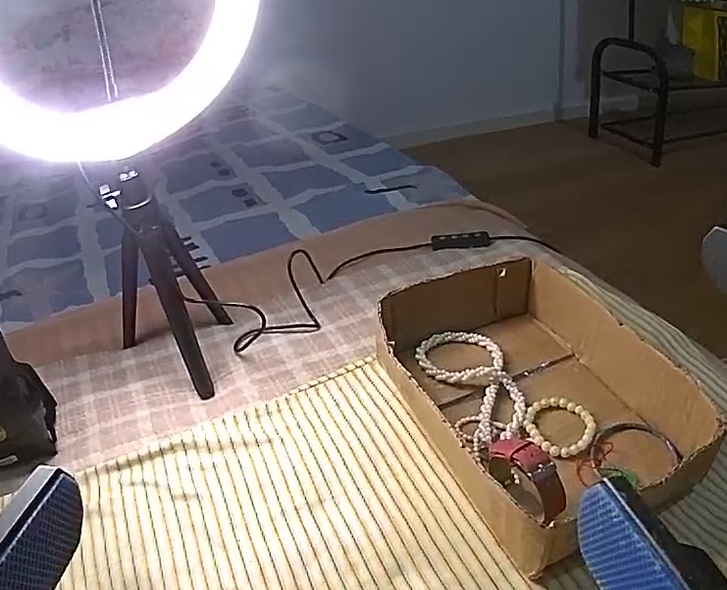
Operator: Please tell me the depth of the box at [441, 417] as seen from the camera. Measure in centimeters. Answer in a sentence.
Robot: As far as I can tell, the box at [441, 417] is 38.5 cm from the camera.
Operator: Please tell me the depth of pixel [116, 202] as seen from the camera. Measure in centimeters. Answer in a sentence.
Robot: As far as I can tell, pixel [116, 202] is 47.0 cm from the camera.
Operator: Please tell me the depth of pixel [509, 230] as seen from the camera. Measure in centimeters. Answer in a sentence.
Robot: As far as I can tell, pixel [509, 230] is 74.4 cm from the camera.
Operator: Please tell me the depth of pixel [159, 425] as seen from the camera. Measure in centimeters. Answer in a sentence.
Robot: As far as I can tell, pixel [159, 425] is 48.2 cm from the camera.
